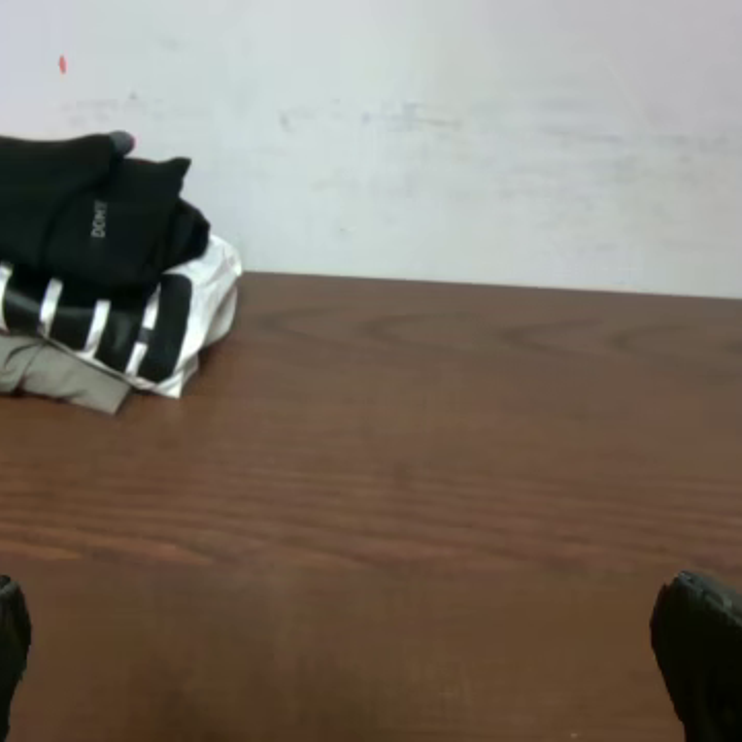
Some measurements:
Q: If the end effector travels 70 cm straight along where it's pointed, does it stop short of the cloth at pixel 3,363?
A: nope
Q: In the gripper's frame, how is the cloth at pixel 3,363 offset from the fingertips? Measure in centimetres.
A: left: 20.5, then down: 9.9, then forward: 28.9
